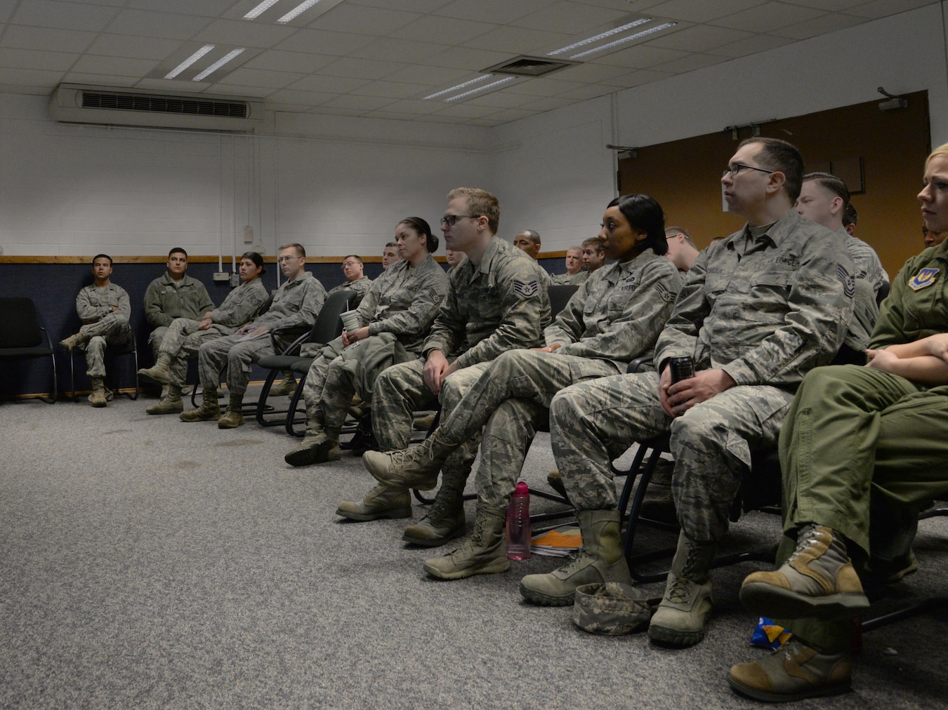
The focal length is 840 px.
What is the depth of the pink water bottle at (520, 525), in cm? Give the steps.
Endpoints: (519, 480), (519, 560)
Actual size ≈ 25.6 cm
Size in the image = 560 − 480 = 80 px
Depth = focal length × actual size / size in the image = 840 × 25.6 / 80 = 268.8 cm
